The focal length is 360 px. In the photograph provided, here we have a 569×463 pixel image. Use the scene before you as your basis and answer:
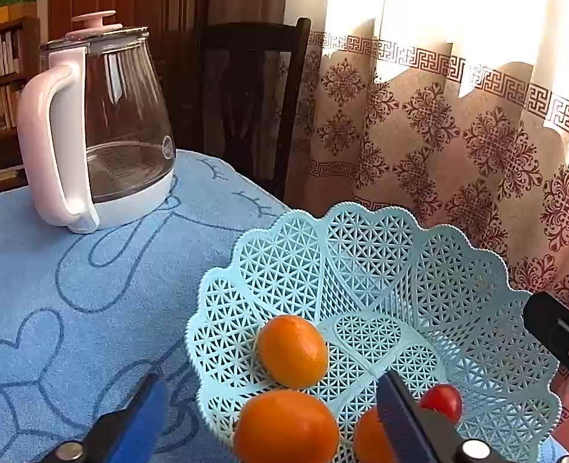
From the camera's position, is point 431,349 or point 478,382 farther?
point 431,349

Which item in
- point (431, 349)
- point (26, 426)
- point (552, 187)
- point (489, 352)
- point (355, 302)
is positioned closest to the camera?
point (26, 426)

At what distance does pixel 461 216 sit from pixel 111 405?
739 mm

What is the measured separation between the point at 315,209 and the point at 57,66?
984mm

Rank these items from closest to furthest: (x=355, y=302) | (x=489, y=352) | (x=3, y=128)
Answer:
(x=489, y=352), (x=355, y=302), (x=3, y=128)

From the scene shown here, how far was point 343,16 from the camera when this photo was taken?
0.872 metres

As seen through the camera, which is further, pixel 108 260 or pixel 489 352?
pixel 108 260

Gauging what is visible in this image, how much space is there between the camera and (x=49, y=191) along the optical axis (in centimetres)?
23.7

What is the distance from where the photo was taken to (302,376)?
185 mm

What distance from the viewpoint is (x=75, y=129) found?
256mm

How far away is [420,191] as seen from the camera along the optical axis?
2.343 ft

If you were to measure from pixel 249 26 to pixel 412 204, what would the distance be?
72.5 centimetres

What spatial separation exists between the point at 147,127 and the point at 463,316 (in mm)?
316

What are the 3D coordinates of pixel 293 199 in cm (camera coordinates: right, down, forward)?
(3.0, -10.9, 124.2)

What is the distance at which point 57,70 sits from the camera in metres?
0.220

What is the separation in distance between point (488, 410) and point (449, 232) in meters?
0.131

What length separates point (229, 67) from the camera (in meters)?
1.101

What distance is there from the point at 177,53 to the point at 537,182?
68.83 inches

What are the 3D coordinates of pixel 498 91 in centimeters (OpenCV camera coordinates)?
(40.9, -28.4, 57.4)

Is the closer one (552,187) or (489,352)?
(489,352)

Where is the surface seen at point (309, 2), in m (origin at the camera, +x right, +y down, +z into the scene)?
(0.086, -0.744, 0.997)

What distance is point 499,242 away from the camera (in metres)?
0.559

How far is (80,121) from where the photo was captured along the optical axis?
259 millimetres
